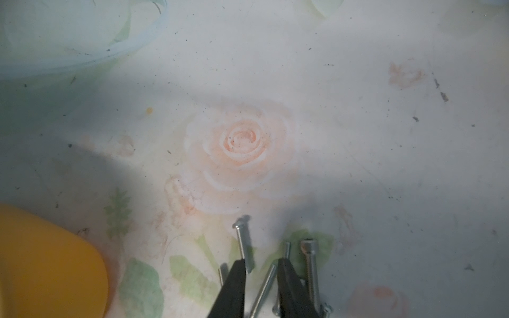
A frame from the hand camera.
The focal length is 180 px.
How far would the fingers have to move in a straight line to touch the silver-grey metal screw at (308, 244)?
0.048 m.
